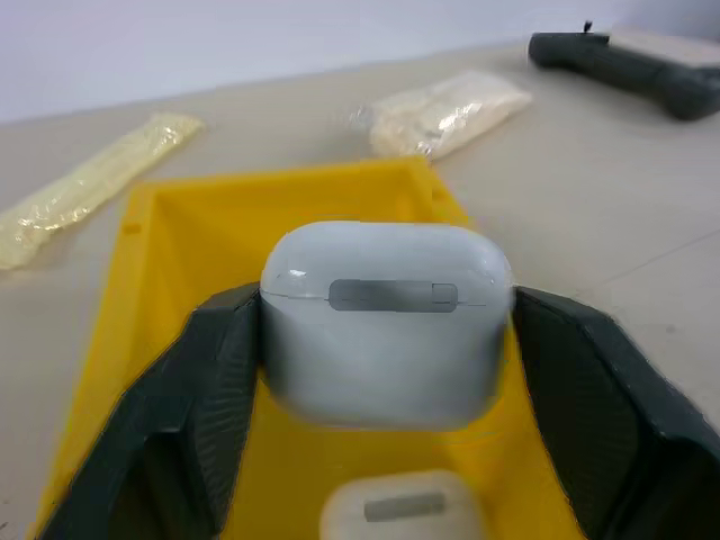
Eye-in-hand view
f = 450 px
the white case_width: 0.048 m
the white case distance to camera: 0.085 m
